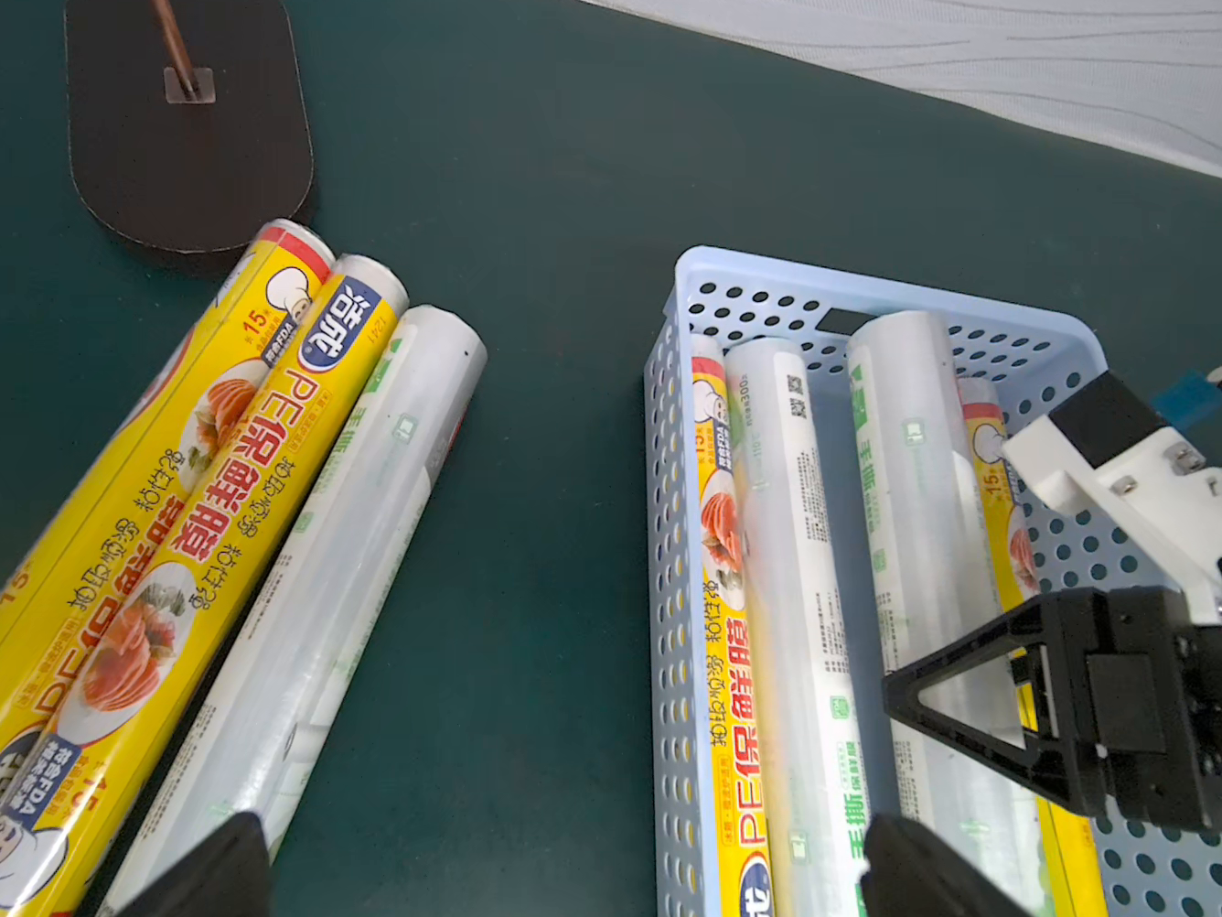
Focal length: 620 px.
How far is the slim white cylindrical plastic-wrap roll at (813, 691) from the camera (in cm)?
27.8
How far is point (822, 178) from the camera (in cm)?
47.2
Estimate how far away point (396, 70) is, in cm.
41.3
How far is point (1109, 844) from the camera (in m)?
0.31
